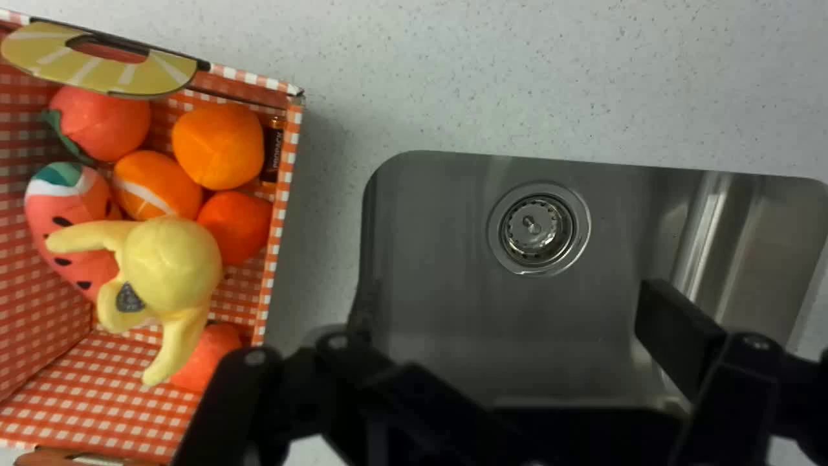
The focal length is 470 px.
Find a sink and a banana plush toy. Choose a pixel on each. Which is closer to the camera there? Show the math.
Sink: at (453, 285), depth ≈ 53.7 cm
Banana plush toy: at (171, 265), depth ≈ 24.1 cm
Compare the depths: 24.1 < 53.7
Answer: banana plush toy
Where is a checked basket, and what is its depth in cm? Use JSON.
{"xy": [272, 259], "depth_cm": 26.7}
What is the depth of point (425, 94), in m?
0.34
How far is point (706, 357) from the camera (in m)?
0.12
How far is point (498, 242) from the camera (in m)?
0.53
